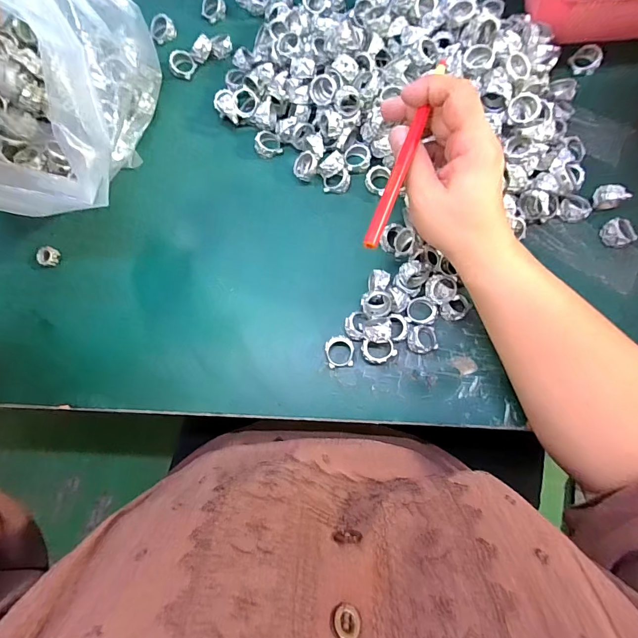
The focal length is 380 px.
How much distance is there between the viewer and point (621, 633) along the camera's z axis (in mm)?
158

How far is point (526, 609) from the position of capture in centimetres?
15.7

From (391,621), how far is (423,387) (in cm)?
17.6

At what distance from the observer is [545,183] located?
1.058 feet

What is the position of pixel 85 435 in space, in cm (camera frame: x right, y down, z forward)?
(-62.2, 31.0, 101.9)

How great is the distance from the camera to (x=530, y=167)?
0.318m

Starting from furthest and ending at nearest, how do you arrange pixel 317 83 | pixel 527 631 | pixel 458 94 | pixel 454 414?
1. pixel 317 83
2. pixel 454 414
3. pixel 458 94
4. pixel 527 631

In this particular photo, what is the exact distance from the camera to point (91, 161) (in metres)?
0.271

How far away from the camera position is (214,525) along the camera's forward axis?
0.176m

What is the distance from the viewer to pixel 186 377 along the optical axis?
0.322 m

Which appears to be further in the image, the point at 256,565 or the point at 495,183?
the point at 495,183

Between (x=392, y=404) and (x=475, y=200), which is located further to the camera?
(x=392, y=404)

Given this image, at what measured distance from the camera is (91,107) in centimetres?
26.6

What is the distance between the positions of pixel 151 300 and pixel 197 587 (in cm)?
24.6

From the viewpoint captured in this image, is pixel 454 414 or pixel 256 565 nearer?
pixel 256 565

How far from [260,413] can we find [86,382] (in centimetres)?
15.1

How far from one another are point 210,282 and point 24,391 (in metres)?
0.178

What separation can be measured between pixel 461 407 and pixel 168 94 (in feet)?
1.331

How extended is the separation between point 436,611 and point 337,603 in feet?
0.135

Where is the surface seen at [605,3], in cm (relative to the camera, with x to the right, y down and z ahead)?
(22.9, -25.3, 30.7)

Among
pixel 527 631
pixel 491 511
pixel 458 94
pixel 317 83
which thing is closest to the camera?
pixel 527 631

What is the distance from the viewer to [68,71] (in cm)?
24.7

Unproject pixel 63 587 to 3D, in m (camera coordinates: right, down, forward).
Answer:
(-0.111, 0.116, 0.166)
